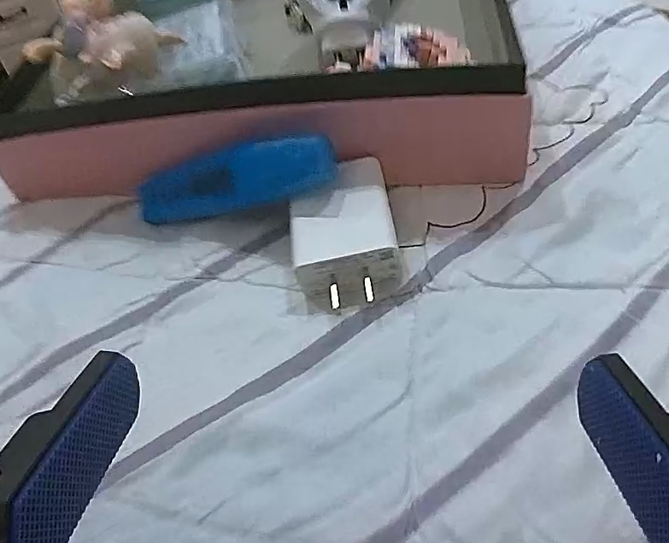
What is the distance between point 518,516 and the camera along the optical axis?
0.139 meters

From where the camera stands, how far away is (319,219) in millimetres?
197

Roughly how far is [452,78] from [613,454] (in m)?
0.142

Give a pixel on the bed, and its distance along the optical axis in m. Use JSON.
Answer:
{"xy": [365, 436], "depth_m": 0.165}

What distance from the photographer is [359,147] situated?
0.687ft

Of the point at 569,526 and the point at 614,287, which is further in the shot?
the point at 614,287

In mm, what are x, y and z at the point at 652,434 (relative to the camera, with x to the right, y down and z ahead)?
(54, 30, 77)

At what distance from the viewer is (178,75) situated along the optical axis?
0.253 metres

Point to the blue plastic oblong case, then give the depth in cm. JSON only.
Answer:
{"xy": [237, 180], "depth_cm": 20.8}

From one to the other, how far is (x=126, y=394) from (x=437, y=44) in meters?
0.208

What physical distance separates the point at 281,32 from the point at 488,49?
13.6 centimetres

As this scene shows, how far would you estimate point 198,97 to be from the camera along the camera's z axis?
201 mm

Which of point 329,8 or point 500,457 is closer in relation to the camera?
point 500,457

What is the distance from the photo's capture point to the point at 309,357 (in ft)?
0.609

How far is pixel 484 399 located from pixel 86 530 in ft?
0.475

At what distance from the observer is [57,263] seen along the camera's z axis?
0.233 metres

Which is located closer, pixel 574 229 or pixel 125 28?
pixel 574 229

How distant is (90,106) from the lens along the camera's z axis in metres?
0.212

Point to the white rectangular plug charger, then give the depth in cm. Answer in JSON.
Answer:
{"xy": [343, 244], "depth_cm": 18.9}

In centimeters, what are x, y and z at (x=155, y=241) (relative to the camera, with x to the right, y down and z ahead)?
(-8.2, -1.3, 23.1)
